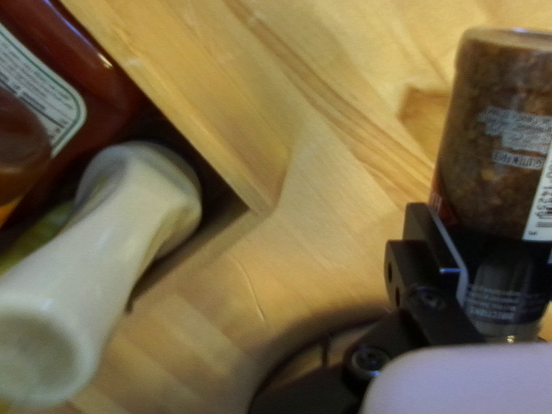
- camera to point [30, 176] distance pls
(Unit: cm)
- 17.1 cm
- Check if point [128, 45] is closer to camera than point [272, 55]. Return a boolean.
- True
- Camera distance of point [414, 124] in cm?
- 24.0 cm
